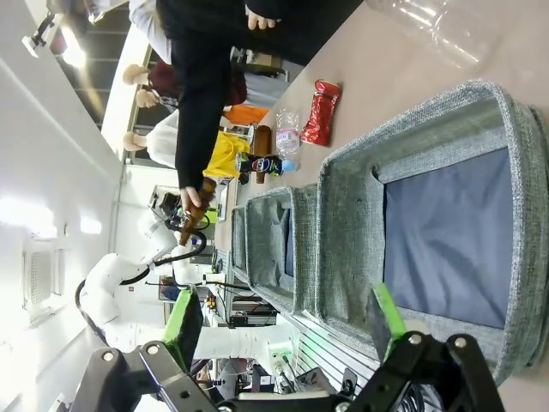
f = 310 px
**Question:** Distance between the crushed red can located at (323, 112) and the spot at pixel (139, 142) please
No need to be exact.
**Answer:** 237cm

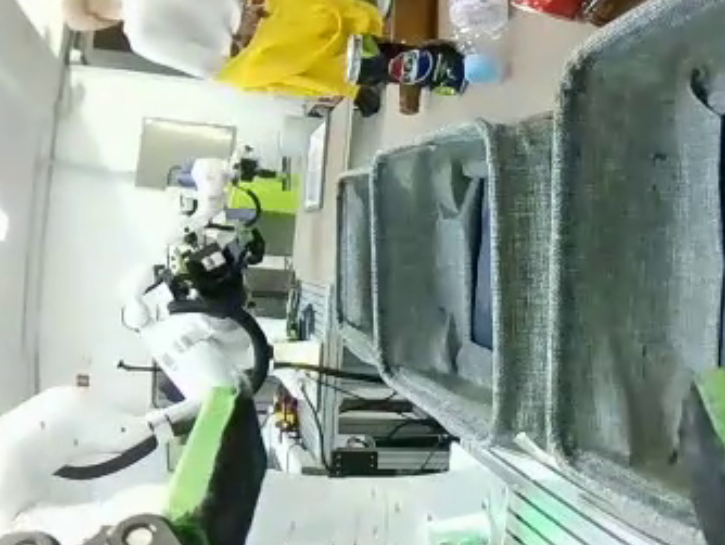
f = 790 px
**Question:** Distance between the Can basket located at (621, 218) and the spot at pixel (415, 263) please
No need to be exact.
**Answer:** 36cm

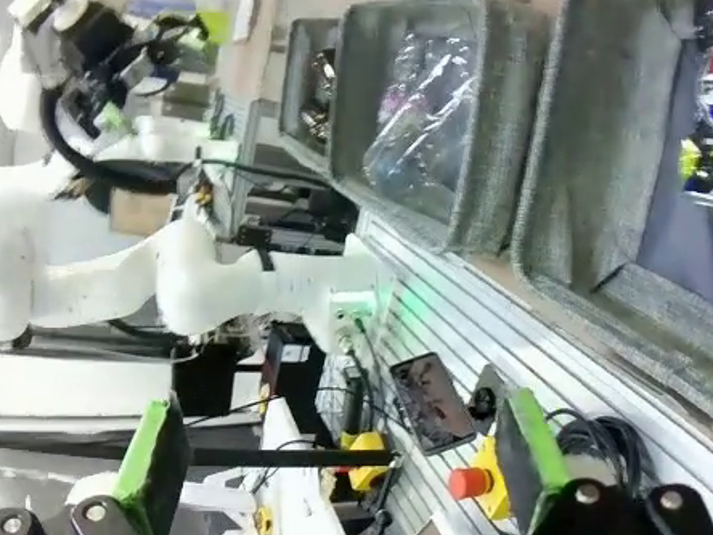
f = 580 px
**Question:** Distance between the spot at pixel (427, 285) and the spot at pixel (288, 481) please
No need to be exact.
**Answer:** 50cm

